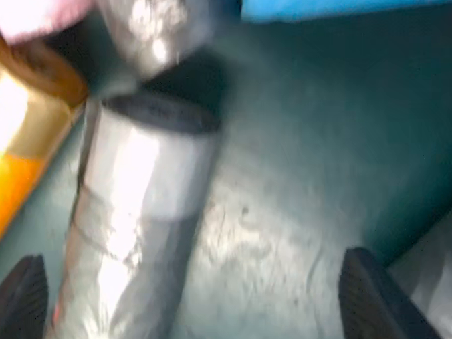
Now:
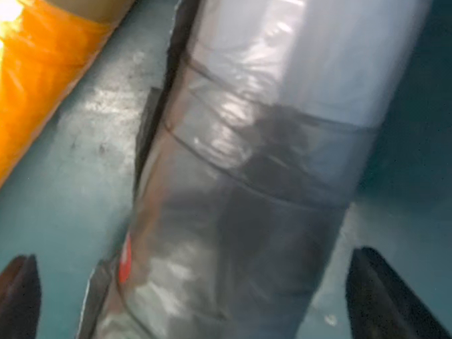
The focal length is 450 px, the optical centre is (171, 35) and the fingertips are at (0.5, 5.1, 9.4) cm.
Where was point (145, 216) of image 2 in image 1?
[66, 276]
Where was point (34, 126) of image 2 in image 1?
[2, 224]
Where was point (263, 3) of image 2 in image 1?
[117, 155]
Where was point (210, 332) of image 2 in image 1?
out of view
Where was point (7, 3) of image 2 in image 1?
out of view
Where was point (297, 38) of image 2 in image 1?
[137, 174]
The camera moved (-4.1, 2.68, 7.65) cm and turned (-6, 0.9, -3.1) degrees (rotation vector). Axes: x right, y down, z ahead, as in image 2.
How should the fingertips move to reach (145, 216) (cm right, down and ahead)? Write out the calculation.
In image 1: (66, 276)
Lens distortion: small
With the camera's turn undone = (66, 276) rotated by (6, -0.9, 3.1) degrees = (53, 213)
Parallax in x = 53 - 145 = -92 px
Pixels from centre = 53 - 171 = -118 px
Depth = (focal length * move right - pixels from centre * move ahead) / parallax = (450 * (-4.1) - (-118) * 7.65) / (-92) = (-1845 - (-902.7)) / (-92) = -942.3 / (-92) = 10.2 cm
Right of the camera ≈ -0.6 cm
Down from the camera ≈ 3.8 cm
Offset = (right, down, depth) - fingertips = (-0.6, 3.8, 10.2) - (0.5, 5.1, 9.4) = (-1.1, -1.3, 0.8) cm
Between the fingers? maybe
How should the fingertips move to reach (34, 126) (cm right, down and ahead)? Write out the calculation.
In image 1: (2, 224)
Lens distortion: small
With the camera's turn undone = (2, 224) rotated by (6, -0.9, 3.1) degrees = (-8, 163)
Parallax in x = -8 - 34 = -42 px
Pixels from centre = -8 - 171 = -179 px
Depth = (focal length * move right - pixels from centre * move ahead) / parallax = (450 * (-4.1) - (-179) * 7.65) / (-42) = (-1845 - (-1369.35)) / (-42) = -475.65 / (-42) = 11.3 cm
Right of the camera ≈ -3.4 cm
Down from the camera ≈ 2.1 cm
Offset = (right, down, depth) - fingertips = (-3.4, 2.1, 11.3) - (0.5, 5.1, 9.4) = (-3.9, -3.0, 1.9) cm
Between the fingers? no
